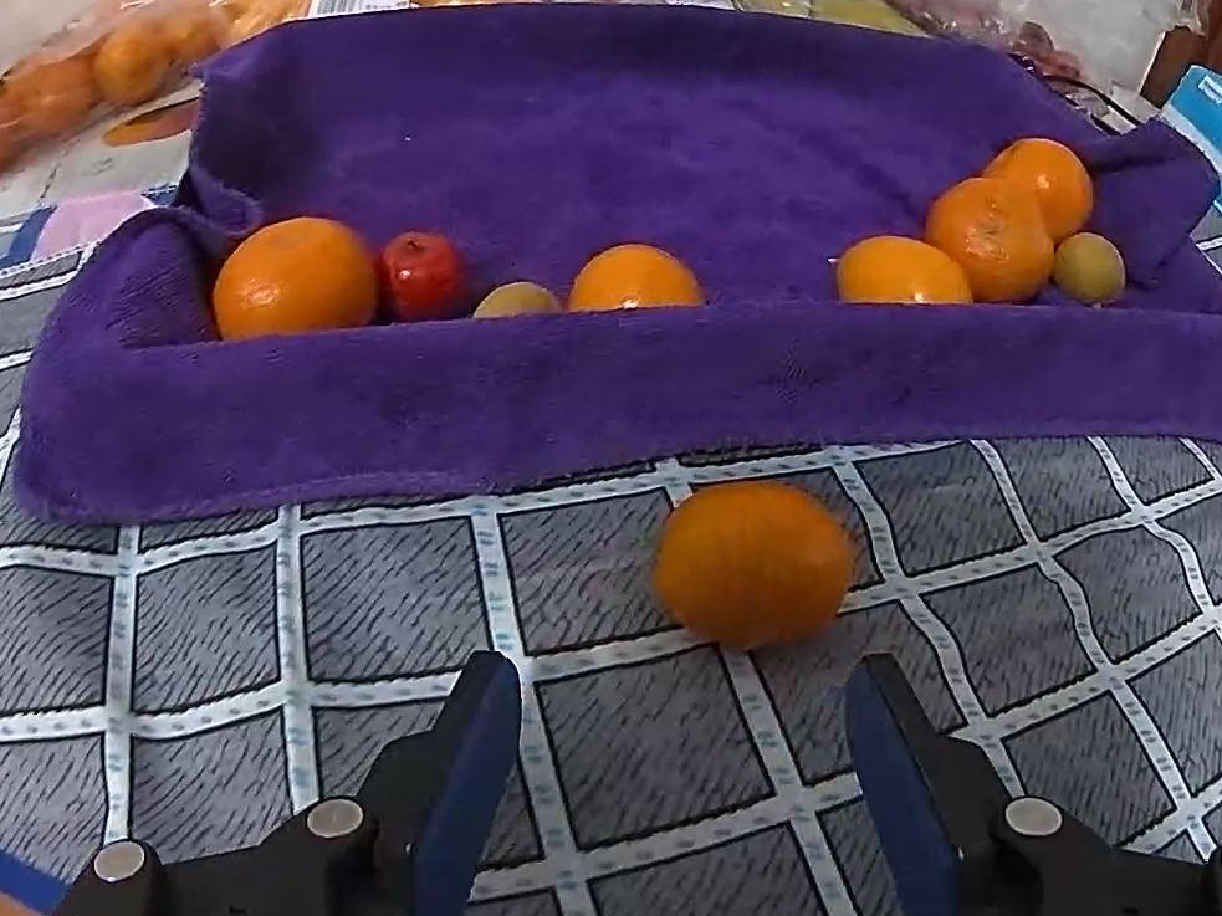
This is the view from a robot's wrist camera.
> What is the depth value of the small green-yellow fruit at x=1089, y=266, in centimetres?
Approximately 22.7 centimetres.
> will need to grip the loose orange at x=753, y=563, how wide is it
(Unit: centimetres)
I'd say 3.8 centimetres.
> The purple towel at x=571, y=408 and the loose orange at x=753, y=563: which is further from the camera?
That would be the purple towel.
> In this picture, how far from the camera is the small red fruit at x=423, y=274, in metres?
Somewhere near 0.174 metres.
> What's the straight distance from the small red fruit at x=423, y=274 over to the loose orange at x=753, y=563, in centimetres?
About 10.7 centimetres.
